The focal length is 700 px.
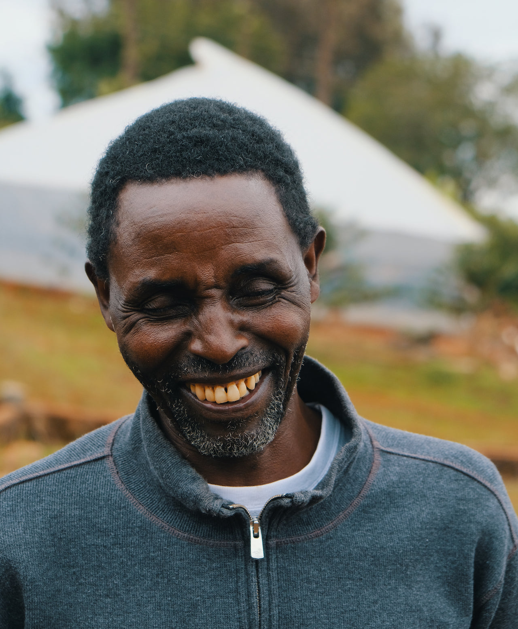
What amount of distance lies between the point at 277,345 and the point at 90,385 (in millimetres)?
6911

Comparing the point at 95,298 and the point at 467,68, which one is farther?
the point at 467,68

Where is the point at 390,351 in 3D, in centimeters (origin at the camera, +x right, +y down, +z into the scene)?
(225, 64, 1198)

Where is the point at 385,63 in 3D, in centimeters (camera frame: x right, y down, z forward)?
(573, -1140, 3169)

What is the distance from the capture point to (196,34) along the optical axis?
28.8 metres

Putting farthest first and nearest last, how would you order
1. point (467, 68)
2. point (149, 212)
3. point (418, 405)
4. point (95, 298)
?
1. point (467, 68)
2. point (95, 298)
3. point (418, 405)
4. point (149, 212)

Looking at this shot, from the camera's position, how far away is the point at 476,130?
2978 cm

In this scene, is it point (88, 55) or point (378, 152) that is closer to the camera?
point (378, 152)

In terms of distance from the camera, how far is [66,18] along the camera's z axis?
102 ft

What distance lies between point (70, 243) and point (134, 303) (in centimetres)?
1151

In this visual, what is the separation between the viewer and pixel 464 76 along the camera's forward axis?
29656 mm

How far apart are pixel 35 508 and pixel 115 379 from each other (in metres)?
6.96

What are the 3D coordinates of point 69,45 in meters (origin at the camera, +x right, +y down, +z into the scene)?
(-7.97, -11.35, 29.44)

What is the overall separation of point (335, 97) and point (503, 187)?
9626 mm

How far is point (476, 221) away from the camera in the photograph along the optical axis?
54.0 feet

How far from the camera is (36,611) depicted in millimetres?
1626

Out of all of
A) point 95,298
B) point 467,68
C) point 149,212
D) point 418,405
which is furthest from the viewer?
point 467,68

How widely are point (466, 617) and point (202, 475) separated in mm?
748

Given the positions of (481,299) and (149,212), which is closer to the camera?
(149,212)

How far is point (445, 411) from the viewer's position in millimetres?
8844

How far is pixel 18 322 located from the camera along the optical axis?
35.0ft

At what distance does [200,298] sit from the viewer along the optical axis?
161 cm

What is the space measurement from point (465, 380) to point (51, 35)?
2728 cm
